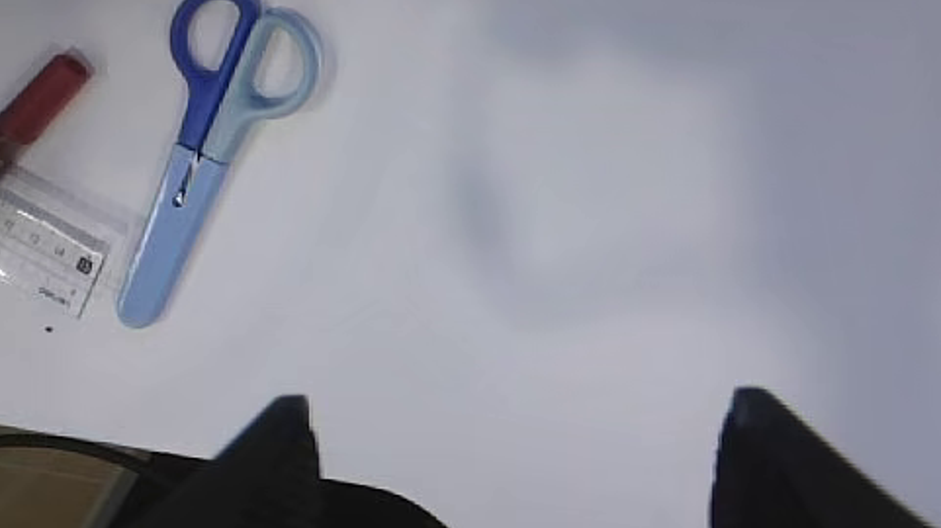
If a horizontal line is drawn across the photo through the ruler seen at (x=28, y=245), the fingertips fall below it.
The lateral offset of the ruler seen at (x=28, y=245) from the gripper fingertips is 17 cm to the left.
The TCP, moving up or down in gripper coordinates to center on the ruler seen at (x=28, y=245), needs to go 8 cm down.
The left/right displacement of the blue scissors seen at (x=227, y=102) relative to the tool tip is 9 cm to the left.
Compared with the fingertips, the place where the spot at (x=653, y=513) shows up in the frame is lower.
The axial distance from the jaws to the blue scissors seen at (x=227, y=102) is 21 cm.
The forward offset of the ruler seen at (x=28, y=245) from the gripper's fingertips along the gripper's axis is 21 cm.
